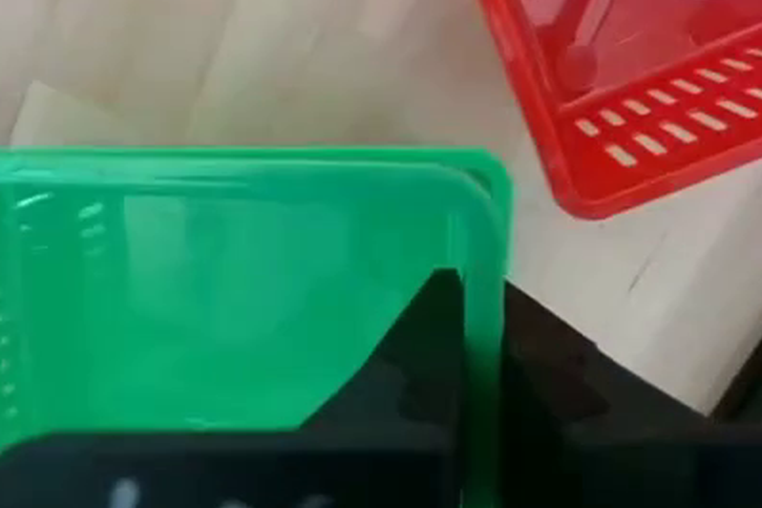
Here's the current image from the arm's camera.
Which way must the camera pan, left or right, for the green basket at (235, 291) to arrive at the middle of the frame?
left
If this photo were rotated 180 degrees, would the red basket at (732, 2) end up left of centre?
yes
Going by the picture, should the green basket at (235, 291) be shifted right or left to make it more off-centre?
left
